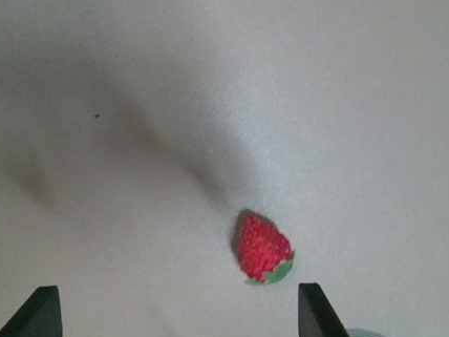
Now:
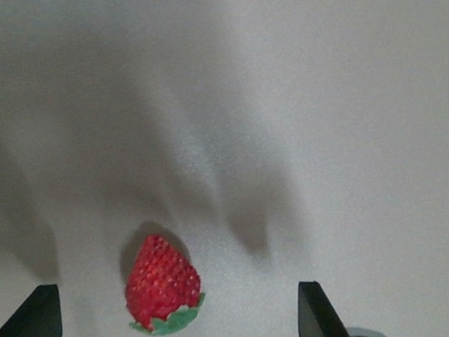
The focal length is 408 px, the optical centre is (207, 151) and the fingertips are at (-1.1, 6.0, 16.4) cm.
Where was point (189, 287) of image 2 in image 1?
[283, 247]
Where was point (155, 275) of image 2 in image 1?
[258, 243]
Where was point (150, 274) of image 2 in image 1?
[254, 243]
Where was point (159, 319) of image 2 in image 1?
[268, 272]
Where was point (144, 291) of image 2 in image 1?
[253, 255]
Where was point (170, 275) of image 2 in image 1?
[268, 241]
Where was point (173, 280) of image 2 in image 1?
[271, 244]
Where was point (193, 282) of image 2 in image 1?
[285, 244]
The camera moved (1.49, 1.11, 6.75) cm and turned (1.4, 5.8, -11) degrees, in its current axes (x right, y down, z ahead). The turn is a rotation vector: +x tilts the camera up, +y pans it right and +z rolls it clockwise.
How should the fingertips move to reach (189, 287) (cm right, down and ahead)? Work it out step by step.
In image 1: (283, 247)
Lens distortion: small
Without the rotation = (283, 247) rotated by (-1.4, -5.8, 11) degrees = (221, 265)
Disparity in x = 221 - 189 = 32 px
Pixels from centre = 221 - 207 = 14 px
Depth = (focal length · move right - pixels from centre · move ahead) / disparity = (408 · 1.49 - 14 · 6.75) / 32 = (607.92 - 94.5) / 32 = 513.42 / 32 = 16.0 cm
Right of the camera = (x - centre x) · depth / focal length = (189 - 207) · 16.0 / 408 = -0.7 cm
Down from the camera = (y - centre y) · depth / focal length = (287 - 151) · 16.0 / 408 = 5.3 cm
From the fingertips = (right, down, depth) - fingertips = (-0.7, 5.3, 16.0) - (-1.1, 6.0, 16.4) = (0.4, -0.7, -0.4) cm
Between the fingers? yes
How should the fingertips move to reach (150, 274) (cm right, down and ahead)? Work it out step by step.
In image 1: (254, 243)
Lens distortion: small
Without the rotation = (254, 243) rotated by (-1.4, -5.8, 11) degrees = (194, 256)
Disparity in x = 194 - 150 = 44 px
Pixels from centre = 194 - 207 = -13 px
Depth = (focal length · move right - pixels from centre · move ahead) / disparity = (408 · 1.49 - (-13) · 6.75) / 44 = (607.92 - (-87.75)) / 44 = 695.67 / 44 = 15.8 cm
Right of the camera = (x - centre x) · depth / focal length = (150 - 207) · 15.8 / 408 = -2.2 cm
Down from the camera = (y - centre y) · depth / focal length = (274 - 151) · 15.8 / 408 = 4.8 cm
From the fingertips = (right, down, depth) - fingertips = (-2.2, 4.8, 15.8) - (-1.1, 6.0, 16.4) = (-1.1, -1.2, -0.6) cm
Between the fingers? maybe
